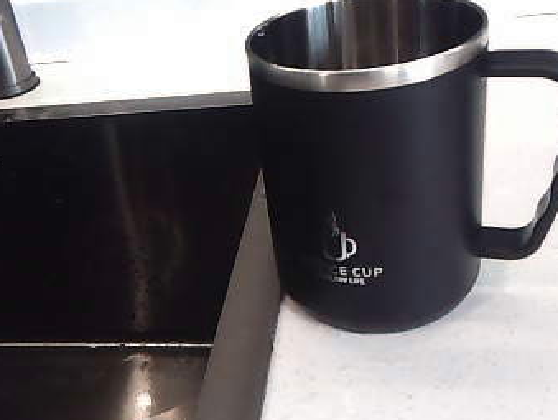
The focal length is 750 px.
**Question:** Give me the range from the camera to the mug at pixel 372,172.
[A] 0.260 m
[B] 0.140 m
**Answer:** A

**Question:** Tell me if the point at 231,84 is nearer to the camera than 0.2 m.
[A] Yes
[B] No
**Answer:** B

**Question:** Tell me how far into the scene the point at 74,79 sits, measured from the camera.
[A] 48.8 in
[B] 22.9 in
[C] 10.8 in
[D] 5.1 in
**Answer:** B

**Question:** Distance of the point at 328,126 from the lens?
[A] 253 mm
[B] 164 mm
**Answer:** A

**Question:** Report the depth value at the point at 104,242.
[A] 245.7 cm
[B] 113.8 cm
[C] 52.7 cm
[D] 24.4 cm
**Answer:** C

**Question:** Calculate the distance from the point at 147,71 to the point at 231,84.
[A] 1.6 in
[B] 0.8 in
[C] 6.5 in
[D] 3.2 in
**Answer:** D

